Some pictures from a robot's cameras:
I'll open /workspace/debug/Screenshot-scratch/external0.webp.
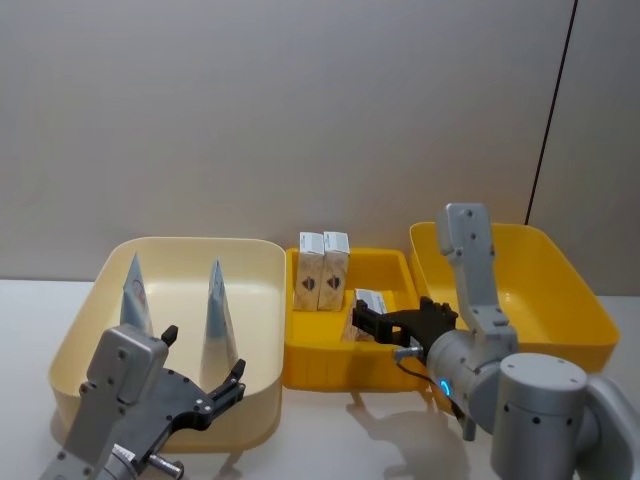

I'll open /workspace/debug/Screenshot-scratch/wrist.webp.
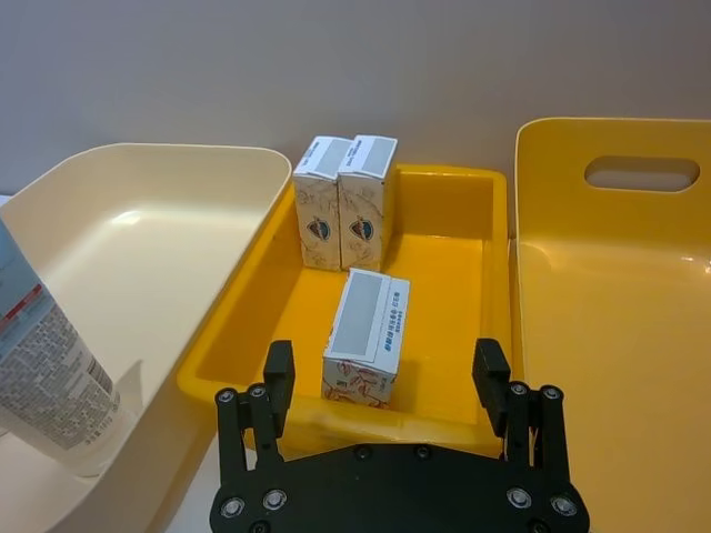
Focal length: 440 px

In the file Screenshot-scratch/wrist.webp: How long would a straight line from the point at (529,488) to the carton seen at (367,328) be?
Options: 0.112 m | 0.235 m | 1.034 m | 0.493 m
0.112 m

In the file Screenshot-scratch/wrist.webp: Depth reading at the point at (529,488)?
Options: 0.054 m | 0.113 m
0.113 m

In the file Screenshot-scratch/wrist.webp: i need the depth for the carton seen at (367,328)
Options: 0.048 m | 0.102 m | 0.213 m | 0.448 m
0.213 m

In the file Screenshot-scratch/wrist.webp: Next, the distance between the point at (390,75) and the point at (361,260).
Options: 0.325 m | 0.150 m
0.150 m

